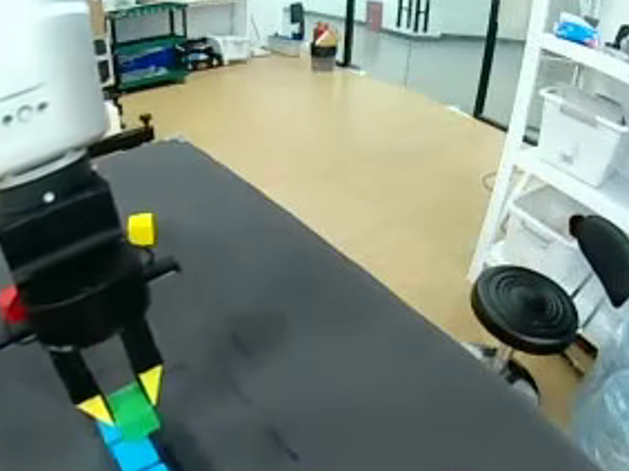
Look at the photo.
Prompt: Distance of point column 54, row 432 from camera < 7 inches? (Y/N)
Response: N

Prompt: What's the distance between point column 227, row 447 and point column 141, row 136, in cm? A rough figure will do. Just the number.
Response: 246

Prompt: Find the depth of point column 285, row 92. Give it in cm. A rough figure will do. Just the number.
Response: 351

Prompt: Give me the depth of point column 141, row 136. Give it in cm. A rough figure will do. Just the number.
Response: 251

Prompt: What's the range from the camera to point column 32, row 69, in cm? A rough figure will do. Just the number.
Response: 18

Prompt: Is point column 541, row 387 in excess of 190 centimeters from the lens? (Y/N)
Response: N

